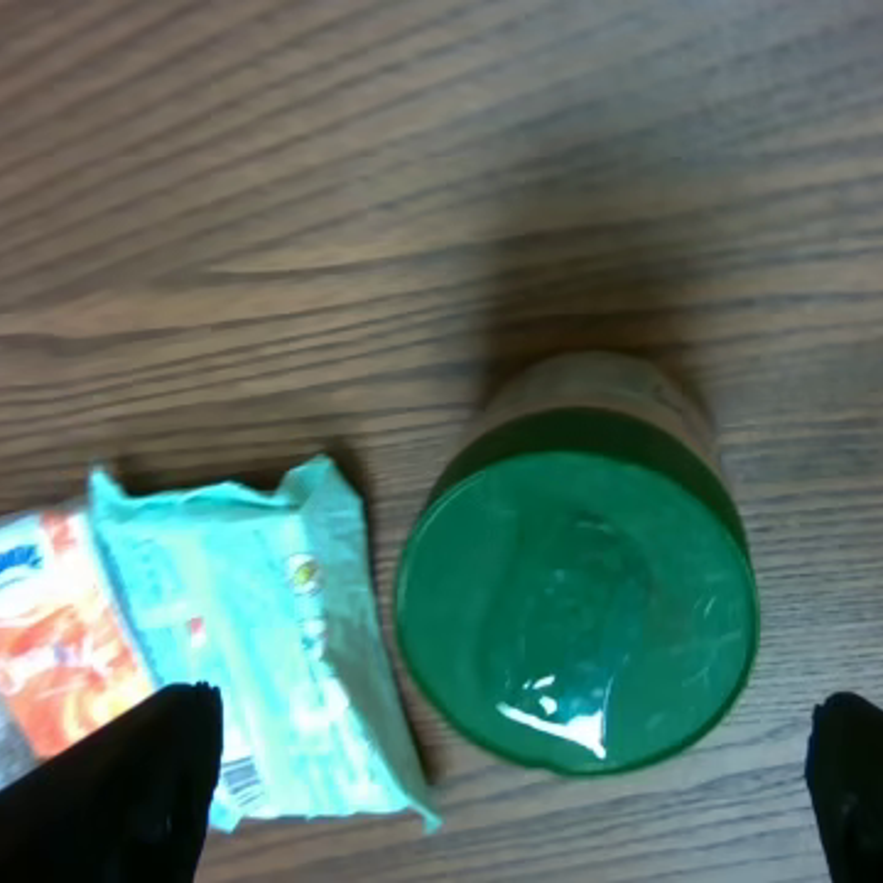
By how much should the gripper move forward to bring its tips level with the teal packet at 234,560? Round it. 0.11 m
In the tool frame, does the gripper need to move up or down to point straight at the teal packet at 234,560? down
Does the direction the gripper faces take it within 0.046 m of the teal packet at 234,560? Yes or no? no
